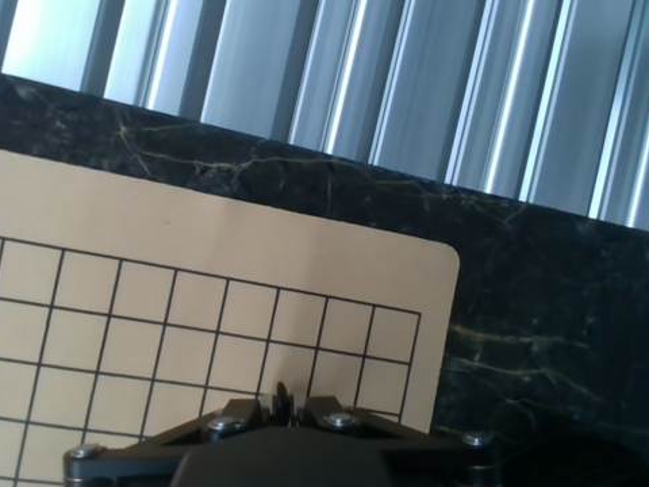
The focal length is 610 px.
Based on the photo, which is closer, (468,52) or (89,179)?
(89,179)

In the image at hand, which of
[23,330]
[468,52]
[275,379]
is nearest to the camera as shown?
[23,330]

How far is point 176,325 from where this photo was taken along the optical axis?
25.6 centimetres

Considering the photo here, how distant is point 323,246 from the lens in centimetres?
27.2

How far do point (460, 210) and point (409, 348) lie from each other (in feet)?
0.225

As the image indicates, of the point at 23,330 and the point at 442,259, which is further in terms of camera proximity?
the point at 442,259

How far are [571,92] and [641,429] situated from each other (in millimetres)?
172

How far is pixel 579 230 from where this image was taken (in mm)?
305

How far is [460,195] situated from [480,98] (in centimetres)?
4.7

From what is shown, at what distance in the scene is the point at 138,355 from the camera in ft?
0.828

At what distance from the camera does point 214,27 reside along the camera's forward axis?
258 mm

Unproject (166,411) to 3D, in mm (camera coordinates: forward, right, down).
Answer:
(256, -67, 71)

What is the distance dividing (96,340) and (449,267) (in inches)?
6.29

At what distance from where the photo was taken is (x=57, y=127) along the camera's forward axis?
0.793ft

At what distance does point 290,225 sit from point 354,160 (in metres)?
0.042

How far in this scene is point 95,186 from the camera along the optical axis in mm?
246

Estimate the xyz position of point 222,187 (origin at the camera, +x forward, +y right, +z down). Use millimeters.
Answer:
(259, -44, -24)

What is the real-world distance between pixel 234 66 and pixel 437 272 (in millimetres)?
130

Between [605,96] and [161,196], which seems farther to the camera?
[605,96]

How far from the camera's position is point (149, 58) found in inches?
9.90

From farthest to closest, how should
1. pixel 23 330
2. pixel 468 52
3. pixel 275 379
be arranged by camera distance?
pixel 468 52
pixel 275 379
pixel 23 330

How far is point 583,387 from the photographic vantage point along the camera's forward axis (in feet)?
1.013

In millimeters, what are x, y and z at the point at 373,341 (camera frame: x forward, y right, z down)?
(280, 22, 45)
